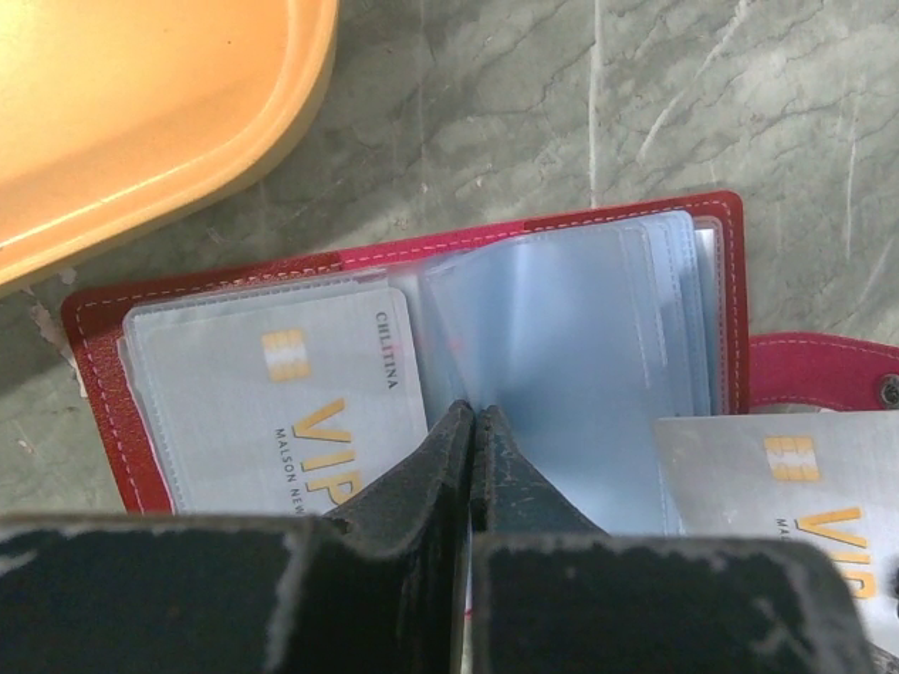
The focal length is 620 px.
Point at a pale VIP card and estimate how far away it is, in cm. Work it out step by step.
Pixel: (276, 384)
Opposite edges: (145, 419), (421, 394)
Apparent span = sqrt((421 - 145)^2 + (419 - 394)^2) = 277 px
Physical span: about 6.1 cm
Distance = focal length * physical span / apparent span = 620 * 6.1 / 277 = 13.7 cm
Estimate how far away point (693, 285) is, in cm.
14.9
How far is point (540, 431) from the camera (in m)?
0.151
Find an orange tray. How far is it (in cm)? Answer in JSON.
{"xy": [100, 113], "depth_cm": 12.0}
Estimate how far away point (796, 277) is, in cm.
17.1
